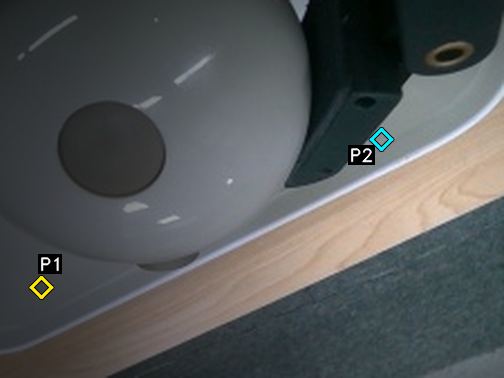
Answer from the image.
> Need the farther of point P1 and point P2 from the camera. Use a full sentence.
Ranking point P1 and point P2 by depth, the farther comes out as point P1.
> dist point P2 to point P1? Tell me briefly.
From point P2 to point P1 it is 6.8 inches.
